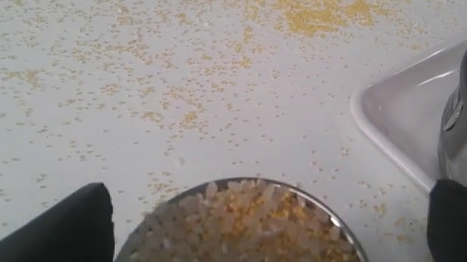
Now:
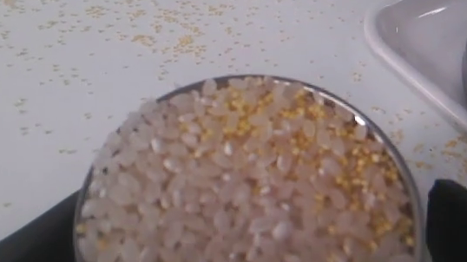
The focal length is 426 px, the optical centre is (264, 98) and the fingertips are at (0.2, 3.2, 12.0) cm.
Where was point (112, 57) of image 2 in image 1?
[123, 133]
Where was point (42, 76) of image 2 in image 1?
[60, 152]
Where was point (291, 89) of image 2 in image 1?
[278, 192]
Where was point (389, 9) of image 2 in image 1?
[373, 89]
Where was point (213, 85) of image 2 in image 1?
[215, 188]
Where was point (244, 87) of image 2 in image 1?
[240, 189]
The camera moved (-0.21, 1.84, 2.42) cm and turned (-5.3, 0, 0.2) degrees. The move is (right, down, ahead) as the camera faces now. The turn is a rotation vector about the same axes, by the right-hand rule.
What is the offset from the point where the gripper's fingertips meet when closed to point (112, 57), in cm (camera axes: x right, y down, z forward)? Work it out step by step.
Match in image 1: (123, 133)
Lens distortion: small
Without the rotation = (123, 133) rotated by (5.3, 0, -0.2) degrees = (124, 94)
Shift in y = 94 - 57 = 37 px
Pixels from centre = 94 - 98 = -4 px
Depth = (focal length · move down - pixels from centre · move ahead) / shift = (426 · 1.84 - (-4) · 2.42) / 37 = (783.84 - (-9.68)) / 37 = 793.52 / 37 = 21.4 cm
Right of the camera = (x - centre x) · depth / focal length = (112 - 264) · 21.4 / 426 = -7.6 cm
Down from the camera = (y - centre y) · depth / focal length = (57 - 98) · 21.4 / 426 = -2.1 cm
Offset = (right, down, depth) - fingertips = (-7.6, -2.1, 21.4) - (0.2, 3.2, 12.0) = (-7.8, -5.3, 9.4) cm
Would closing now pinch that exact spot? no
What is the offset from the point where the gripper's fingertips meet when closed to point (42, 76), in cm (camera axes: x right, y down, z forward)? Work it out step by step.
Match in image 1: (60, 152)
Lens distortion: small
Without the rotation = (60, 152) rotated by (5.3, 0, -0.2) degrees = (62, 113)
Shift in y = 113 - 76 = 37 px
Pixels from centre = 113 - 98 = 15 px
Depth = (focal length · move down - pixels from centre · move ahead) / shift = (426 · 1.84 - 15 · 2.42) / 37 = (783.84 - 36.3) / 37 = 747.54 / 37 = 20.2 cm
Right of the camera = (x - centre x) · depth / focal length = (42 - 264) · 20.2 / 426 = -10.5 cm
Down from the camera = (y - centre y) · depth / focal length = (76 - 98) · 20.2 / 426 = -1.0 cm
Offset = (right, down, depth) - fingertips = (-10.5, -1.0, 20.2) - (0.2, 3.2, 12.0) = (-10.7, -4.2, 8.2) cm
Would closing now pinch that exact spot? no
